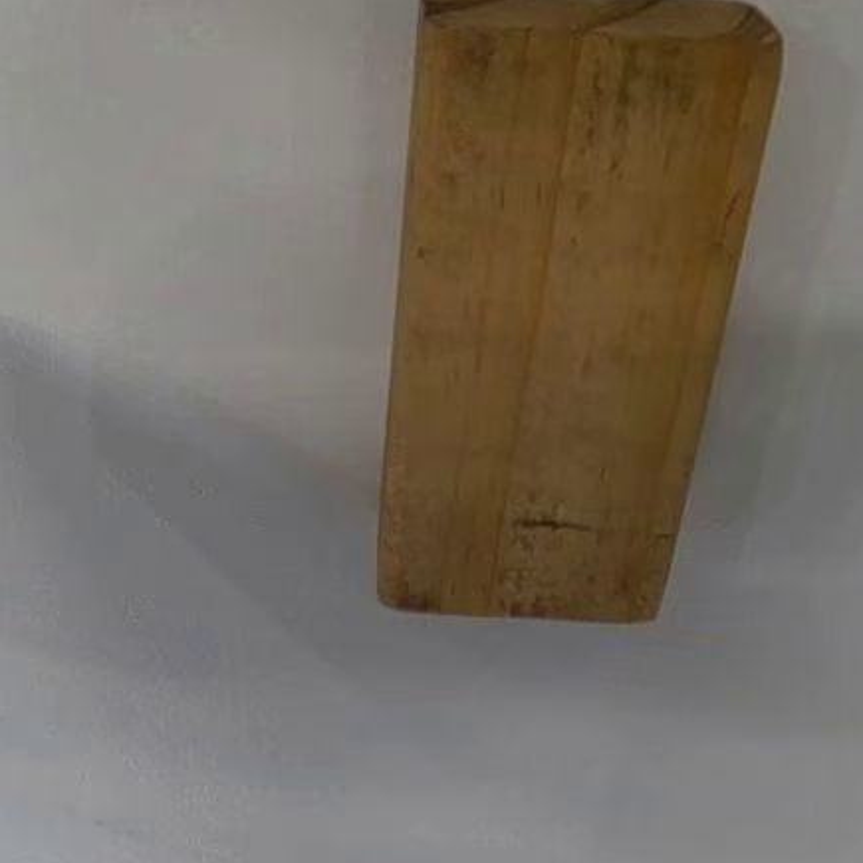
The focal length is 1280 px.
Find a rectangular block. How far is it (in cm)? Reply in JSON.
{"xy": [596, 98], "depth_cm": 11.0}
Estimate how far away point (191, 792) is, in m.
0.184
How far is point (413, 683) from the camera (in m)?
0.173
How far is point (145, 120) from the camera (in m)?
0.136
